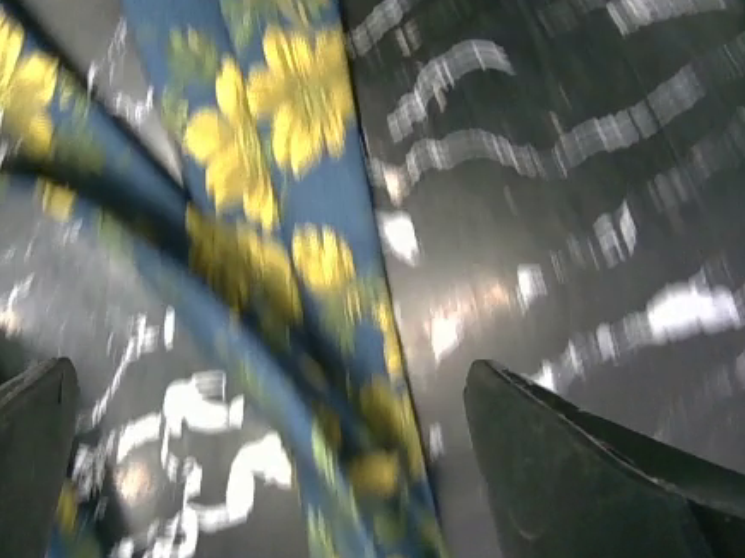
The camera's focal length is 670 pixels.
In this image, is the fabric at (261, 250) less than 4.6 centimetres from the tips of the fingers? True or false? False
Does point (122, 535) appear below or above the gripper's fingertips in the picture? Below
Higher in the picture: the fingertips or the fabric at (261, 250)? The fabric at (261, 250)
